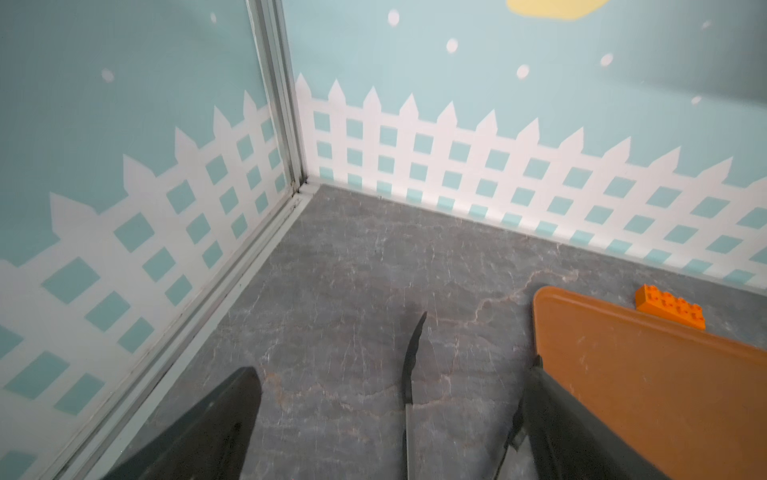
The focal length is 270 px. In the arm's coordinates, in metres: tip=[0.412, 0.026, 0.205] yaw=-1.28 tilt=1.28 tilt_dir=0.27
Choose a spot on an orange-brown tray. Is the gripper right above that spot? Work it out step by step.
Orange-brown tray: at (672, 384)
Spot straight below the gripper: (367, 475)
Gap right in the picture ≈ 0.326 m
Gap up in the picture ≈ 0.068 m
Picture right, in the arm's axes = (cos(yaw), sin(yaw)) = (cos(-1.28), sin(-1.28)) = (0.287, -0.958)
Picture up, in the arm's axes = (-sin(yaw), cos(yaw)) = (0.958, 0.287)
Move = gap right · picture right + gap up · picture up = 0.326 · (0.287, -0.958) + 0.068 · (0.958, 0.287) = (0.159, -0.293) m
Goal = tip + move = (0.412, 0.026) + (0.159, -0.293) = (0.571, -0.267) m
Length of the move = √(0.159² + (-0.293)²) = 0.333 m
Lined up (within 0.02 m)? 0.333 ≥ 0.02, so no
